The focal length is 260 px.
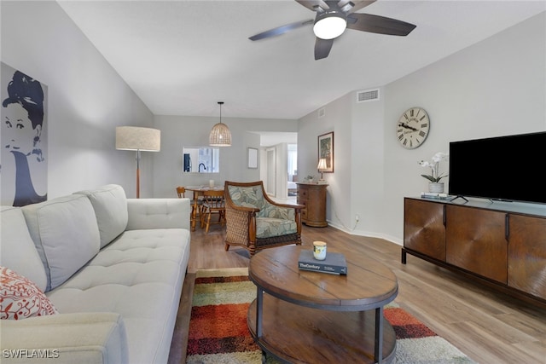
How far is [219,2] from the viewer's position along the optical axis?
81.0 inches

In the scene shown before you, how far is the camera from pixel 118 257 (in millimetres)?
1670

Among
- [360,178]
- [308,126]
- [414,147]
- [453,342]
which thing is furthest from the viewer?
[308,126]

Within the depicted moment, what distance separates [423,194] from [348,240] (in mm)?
1470

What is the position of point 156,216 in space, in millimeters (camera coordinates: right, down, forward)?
(-1129, 331, 2520)

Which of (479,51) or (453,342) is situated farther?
(479,51)

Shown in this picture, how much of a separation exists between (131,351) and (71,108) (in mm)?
2303

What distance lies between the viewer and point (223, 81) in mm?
3857

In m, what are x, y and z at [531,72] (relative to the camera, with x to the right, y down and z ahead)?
(2.29, -0.98, 2.30)

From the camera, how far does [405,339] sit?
5.24 ft

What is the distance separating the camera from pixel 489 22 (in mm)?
2350

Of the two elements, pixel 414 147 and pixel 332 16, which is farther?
pixel 414 147

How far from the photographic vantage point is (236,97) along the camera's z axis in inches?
185

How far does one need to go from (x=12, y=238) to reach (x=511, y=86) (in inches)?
148

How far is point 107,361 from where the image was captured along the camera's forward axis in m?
0.55

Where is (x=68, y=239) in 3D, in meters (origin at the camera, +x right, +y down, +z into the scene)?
(-1.07, 0.30, 1.36)

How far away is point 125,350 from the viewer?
65 cm

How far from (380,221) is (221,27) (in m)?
3.45

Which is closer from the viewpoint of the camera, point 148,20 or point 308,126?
point 148,20

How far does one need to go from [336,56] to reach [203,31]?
150 centimetres

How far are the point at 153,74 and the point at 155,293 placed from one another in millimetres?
3288

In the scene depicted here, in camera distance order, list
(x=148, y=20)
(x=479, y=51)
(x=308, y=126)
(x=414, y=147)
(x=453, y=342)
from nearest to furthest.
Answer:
(x=453, y=342)
(x=148, y=20)
(x=479, y=51)
(x=414, y=147)
(x=308, y=126)

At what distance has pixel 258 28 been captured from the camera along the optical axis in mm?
2424
